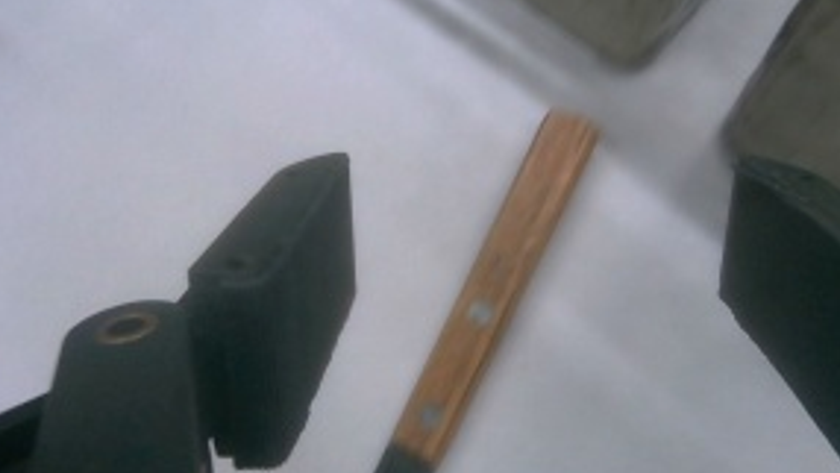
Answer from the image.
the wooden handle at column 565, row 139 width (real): 1.4 centimeters
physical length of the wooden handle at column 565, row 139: 9.7 centimeters
